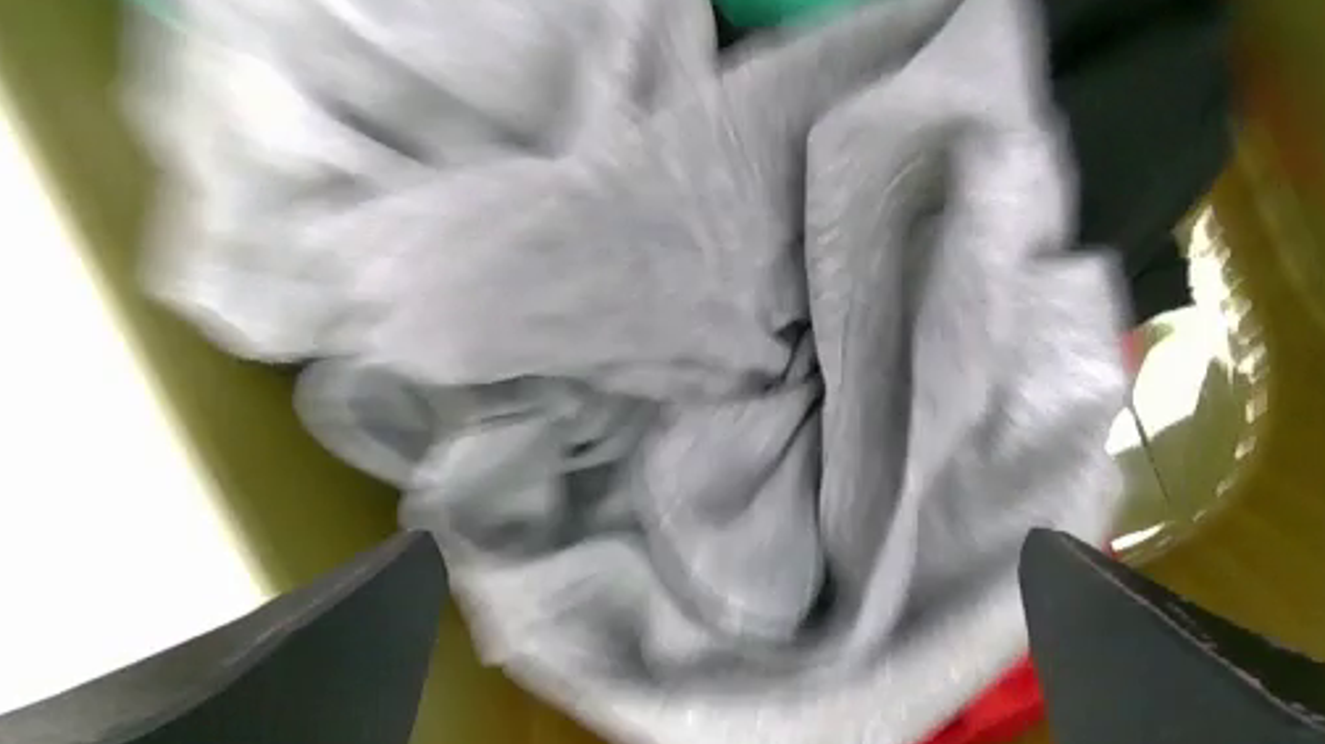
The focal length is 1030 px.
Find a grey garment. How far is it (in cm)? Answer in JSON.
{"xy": [724, 353], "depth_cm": 20.1}
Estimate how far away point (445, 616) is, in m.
0.270
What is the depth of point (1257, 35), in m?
0.269
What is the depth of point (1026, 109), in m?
0.200
